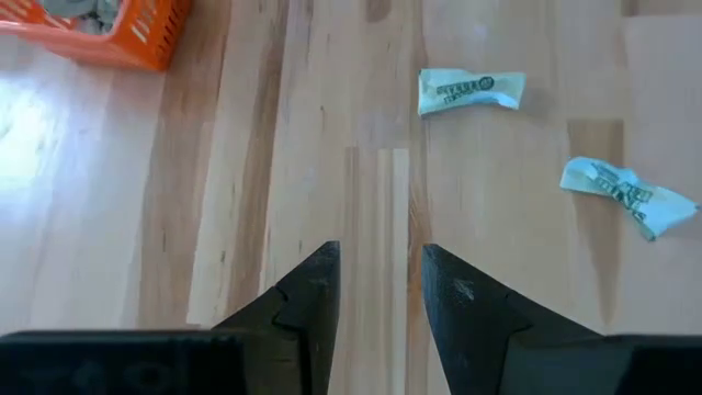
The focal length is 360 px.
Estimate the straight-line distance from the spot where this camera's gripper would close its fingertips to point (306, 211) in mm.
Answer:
120

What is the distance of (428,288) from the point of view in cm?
9.9

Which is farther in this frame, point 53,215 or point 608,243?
point 53,215

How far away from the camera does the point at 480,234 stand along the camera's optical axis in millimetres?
207

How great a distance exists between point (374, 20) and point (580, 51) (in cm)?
13.6

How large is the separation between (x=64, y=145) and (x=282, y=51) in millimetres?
170

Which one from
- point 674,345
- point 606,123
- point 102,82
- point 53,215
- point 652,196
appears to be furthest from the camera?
point 102,82

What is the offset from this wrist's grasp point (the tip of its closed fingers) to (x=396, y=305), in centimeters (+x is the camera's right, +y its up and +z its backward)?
(1.4, -4.1, -9.4)

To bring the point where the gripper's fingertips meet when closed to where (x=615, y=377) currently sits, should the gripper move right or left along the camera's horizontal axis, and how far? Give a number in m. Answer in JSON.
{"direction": "right", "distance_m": 0.018}

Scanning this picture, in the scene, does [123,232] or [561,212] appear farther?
[123,232]

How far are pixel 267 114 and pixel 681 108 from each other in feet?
0.840

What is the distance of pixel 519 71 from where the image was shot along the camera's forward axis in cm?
22.6

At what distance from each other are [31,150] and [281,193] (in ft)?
0.628

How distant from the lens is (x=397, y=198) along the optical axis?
0.217 metres

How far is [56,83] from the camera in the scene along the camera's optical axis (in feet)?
0.870

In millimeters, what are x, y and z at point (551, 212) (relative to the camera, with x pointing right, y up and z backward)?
(114, -7, -205)

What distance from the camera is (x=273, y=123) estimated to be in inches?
9.38

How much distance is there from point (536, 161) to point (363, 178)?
105 mm

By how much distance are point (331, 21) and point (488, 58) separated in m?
0.112

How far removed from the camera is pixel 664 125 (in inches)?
8.19

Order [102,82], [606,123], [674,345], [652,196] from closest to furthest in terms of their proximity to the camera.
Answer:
[674,345] → [652,196] → [606,123] → [102,82]

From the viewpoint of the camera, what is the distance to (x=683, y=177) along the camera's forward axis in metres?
0.200

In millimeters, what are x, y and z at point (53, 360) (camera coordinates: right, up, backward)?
(-30, -16, -35)

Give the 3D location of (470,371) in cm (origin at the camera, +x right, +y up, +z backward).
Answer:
(2.4, -3.6, -7.3)

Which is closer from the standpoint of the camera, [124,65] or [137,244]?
[137,244]

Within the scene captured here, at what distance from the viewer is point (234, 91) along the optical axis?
0.811ft

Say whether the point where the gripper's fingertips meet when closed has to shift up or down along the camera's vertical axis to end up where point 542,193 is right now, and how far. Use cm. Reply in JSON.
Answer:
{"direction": "up", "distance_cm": 2.3}
